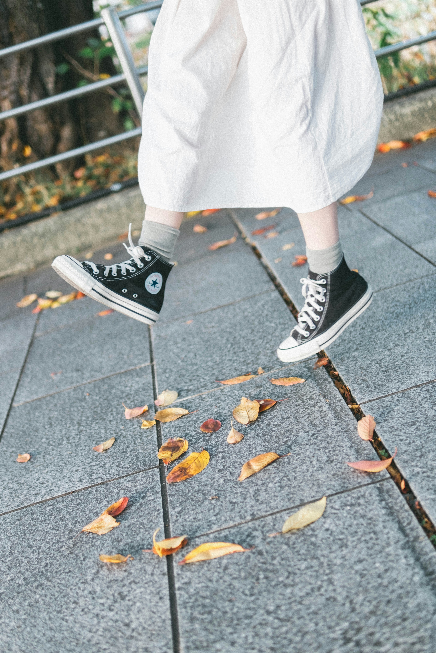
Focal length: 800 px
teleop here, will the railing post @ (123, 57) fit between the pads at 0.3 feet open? yes
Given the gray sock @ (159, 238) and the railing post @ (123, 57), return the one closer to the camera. the gray sock
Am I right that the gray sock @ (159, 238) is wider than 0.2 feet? yes
